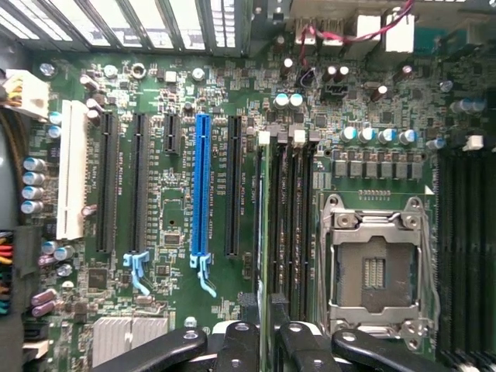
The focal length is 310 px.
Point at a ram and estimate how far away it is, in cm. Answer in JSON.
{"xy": [264, 232], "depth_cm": 19.0}
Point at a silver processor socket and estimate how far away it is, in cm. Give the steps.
Pixel: (375, 266)
Edge pixels: (317, 270), (433, 274)
Apparent size = sqrt((433 - 317)**2 + (274 - 270)**2) = 116 px
Physical size ~ 7.8 cm
Distance from the camera = focal length * physical size / apparent size = 310 * 7.8 / 116 = 20.8 cm
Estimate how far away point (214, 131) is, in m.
0.20
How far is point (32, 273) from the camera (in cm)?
18.7
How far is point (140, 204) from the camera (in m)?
0.19
